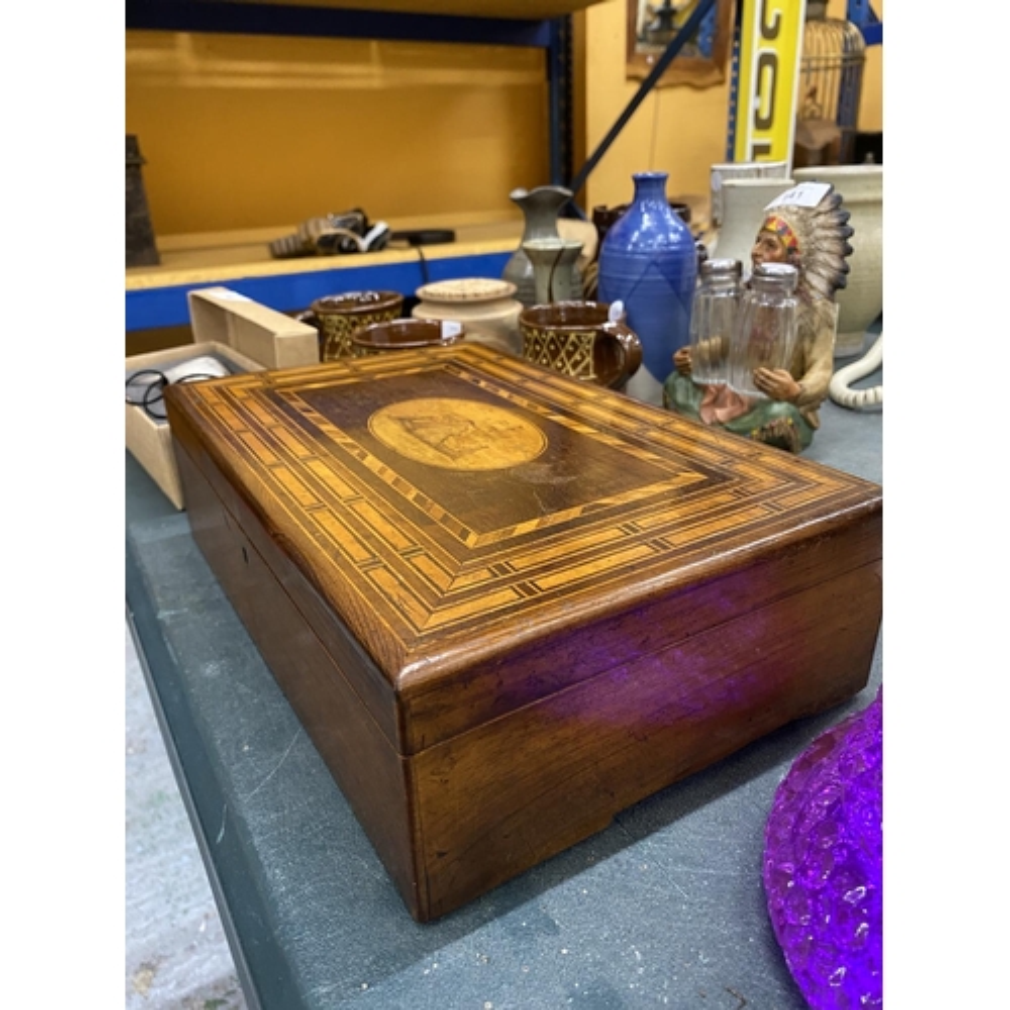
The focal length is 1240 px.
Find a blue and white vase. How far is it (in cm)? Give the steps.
Location: (651, 279)
Edge pixels: (647, 172), (655, 405)
Size in the image = √((655 − 647)² + (405 − 172)²) = 233 px
Real size ≈ 17.7 cm
Distance = focal length × real size ÷ size in the image = 1240 × 17.7 ÷ 233 = 94.2 cm
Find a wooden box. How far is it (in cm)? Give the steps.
Location: (522, 594)
Edge pixels: (194, 528), (867, 661)
Size in the image = √((867 − 194)² + (661 − 528)²) = 686 px
Real size ≈ 33.9 cm
Distance = focal length × real size ÷ size in the image = 1240 × 33.9 ÷ 686 = 61.3 cm
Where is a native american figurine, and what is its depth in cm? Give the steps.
Location: (813, 358)
Edge pixels: (746, 435), (833, 188)
Size in the image = √((833 − 746)² + (435 − 188)²) = 262 px
Real size ≈ 18.0 cm
Distance = focal length × real size ÷ size in the image = 1240 × 18.0 ÷ 262 = 85.2 cm
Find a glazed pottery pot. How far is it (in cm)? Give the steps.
Location: (863, 249)
Edge pixels: (853, 166), (861, 352)
Size in the image = √((861 − 853)² + (352 − 166)²) = 186 px
Real size ≈ 15.6 cm
Distance = focal length × real size ÷ size in the image = 1240 × 15.6 ÷ 186 = 104.0 cm
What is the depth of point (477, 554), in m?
0.604
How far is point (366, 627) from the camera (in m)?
0.562
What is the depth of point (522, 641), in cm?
55.3
